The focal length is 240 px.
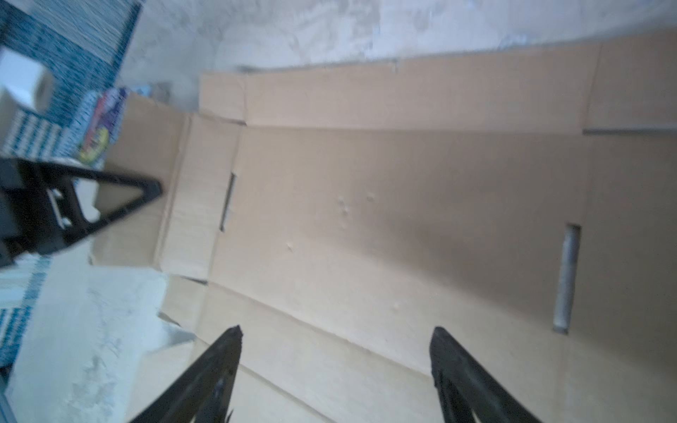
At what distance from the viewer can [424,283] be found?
0.167 m

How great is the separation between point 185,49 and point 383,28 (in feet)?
0.995

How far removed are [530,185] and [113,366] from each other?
461 millimetres

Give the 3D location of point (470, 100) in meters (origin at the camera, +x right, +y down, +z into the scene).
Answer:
(0.100, -0.075, 0.177)

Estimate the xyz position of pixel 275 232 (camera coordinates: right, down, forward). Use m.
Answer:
(-0.057, 0.022, 0.227)

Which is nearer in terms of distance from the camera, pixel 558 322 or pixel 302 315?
pixel 558 322

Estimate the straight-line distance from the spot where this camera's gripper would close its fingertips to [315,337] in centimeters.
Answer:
10.9

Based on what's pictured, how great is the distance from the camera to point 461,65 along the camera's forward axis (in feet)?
0.603

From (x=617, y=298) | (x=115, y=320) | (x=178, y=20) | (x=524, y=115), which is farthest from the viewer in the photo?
(x=178, y=20)

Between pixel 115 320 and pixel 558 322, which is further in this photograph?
pixel 115 320

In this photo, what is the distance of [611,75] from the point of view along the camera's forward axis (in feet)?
0.479

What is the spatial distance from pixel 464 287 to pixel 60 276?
0.580 metres

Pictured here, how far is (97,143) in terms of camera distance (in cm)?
34.9

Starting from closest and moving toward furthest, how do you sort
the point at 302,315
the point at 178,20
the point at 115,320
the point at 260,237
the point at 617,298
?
the point at 617,298 → the point at 302,315 → the point at 260,237 → the point at 115,320 → the point at 178,20

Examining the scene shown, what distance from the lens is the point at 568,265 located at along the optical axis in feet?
0.455

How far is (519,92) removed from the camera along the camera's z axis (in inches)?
6.47

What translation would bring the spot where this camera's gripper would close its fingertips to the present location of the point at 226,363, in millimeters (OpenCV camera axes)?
(-37, 0, -11)

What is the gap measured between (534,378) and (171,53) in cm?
53.4

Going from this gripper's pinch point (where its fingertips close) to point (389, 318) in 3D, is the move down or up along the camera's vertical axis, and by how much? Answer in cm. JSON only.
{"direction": "down", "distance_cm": 2.4}

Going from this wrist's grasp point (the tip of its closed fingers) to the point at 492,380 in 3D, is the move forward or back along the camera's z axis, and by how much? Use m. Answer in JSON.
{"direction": "back", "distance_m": 0.027}

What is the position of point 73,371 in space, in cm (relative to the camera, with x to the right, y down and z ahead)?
(-35.5, 20.7, 32.3)

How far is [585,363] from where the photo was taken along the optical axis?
129 mm

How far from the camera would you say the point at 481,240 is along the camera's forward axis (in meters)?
0.158

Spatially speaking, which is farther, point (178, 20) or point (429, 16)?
point (178, 20)

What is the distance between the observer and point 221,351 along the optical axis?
3.14 inches

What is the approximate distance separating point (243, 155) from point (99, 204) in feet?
0.422
